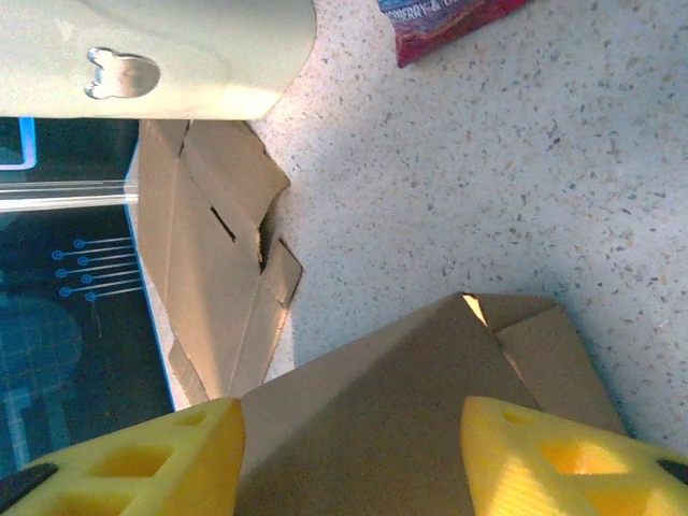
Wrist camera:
Prompt: Suppose the image is cut down the middle and the two halves trade places. Would the part of the box located at (x=226, y=278) then sit in the left-hand half?
Response: No.

Prompt: To slide the box located at (x=226, y=278) away from the centre of the photo, which side of it should I push, right or left?
Response: Right.

